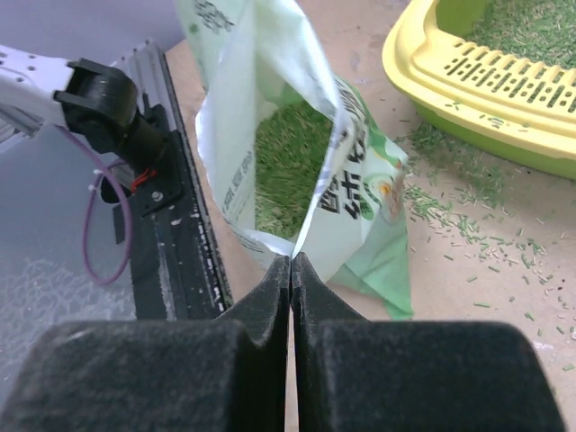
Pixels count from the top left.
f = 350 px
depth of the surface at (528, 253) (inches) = 11.8
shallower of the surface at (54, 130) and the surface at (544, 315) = surface at (544, 315)
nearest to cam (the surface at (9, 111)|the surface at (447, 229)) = surface at (447, 229)
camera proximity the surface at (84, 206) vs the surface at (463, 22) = surface at (463, 22)
